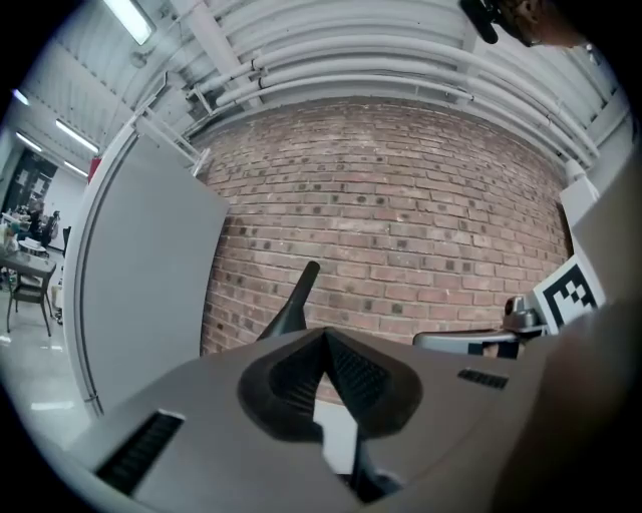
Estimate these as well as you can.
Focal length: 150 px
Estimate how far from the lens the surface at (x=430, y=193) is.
537 millimetres.
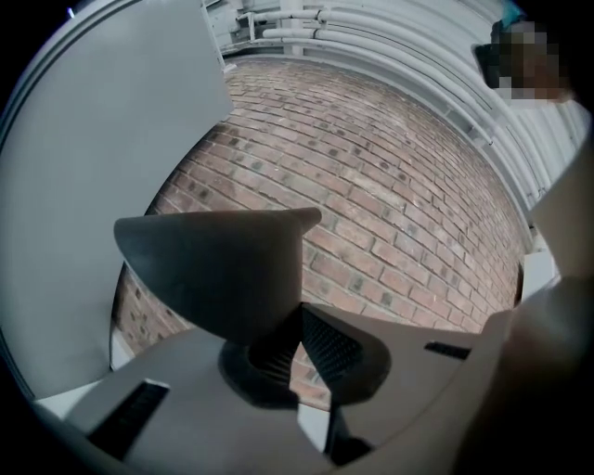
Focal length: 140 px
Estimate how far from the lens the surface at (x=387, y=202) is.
393 millimetres.
